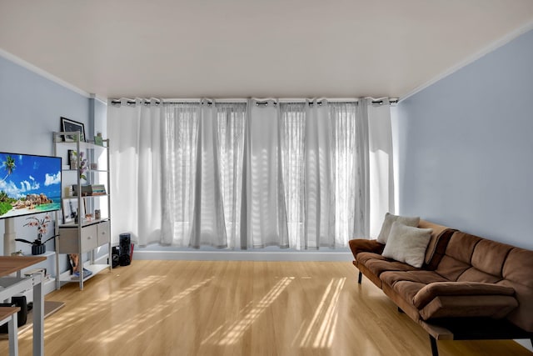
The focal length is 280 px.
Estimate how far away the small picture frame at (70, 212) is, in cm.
363.3
